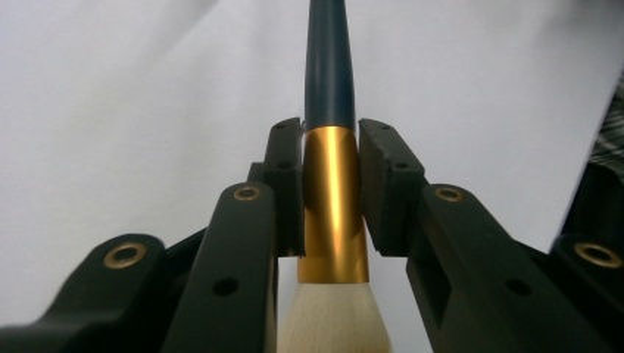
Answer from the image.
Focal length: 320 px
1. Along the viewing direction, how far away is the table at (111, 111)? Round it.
roughly 19 cm
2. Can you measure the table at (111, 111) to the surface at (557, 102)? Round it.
roughly 29 cm
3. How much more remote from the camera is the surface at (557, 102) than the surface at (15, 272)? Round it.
roughly 6 cm
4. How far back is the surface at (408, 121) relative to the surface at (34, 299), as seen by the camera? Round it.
roughly 5 cm
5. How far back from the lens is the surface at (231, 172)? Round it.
roughly 18 cm
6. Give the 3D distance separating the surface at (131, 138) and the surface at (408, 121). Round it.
roughly 17 cm
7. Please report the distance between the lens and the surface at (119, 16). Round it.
roughly 21 cm
